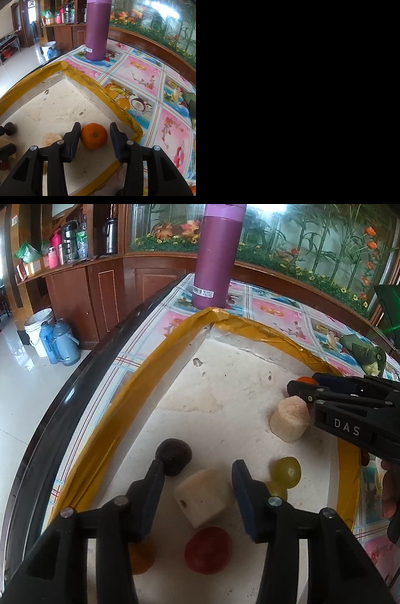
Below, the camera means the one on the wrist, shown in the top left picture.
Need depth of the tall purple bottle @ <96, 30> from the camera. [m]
About 0.190 meters
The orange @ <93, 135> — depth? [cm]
About 9.9 centimeters
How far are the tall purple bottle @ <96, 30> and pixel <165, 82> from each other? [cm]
About 25.2 centimeters
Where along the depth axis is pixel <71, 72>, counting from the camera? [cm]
About 15.2 centimeters
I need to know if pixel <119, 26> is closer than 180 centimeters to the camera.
Yes
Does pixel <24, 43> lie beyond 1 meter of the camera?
Yes
